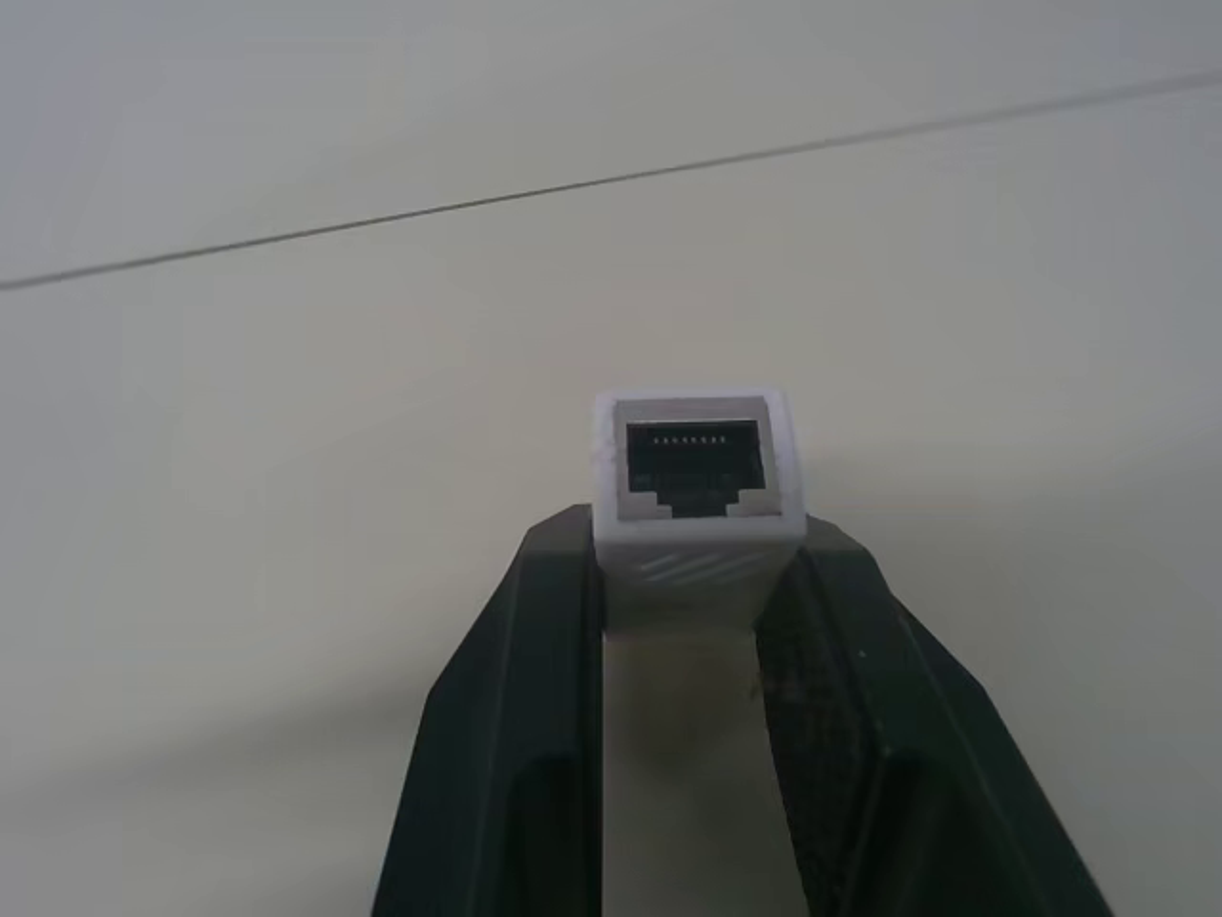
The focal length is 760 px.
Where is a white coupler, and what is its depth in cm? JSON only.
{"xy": [692, 461], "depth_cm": 7.7}
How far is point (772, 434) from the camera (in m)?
0.08
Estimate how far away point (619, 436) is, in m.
0.08
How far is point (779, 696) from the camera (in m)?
0.08
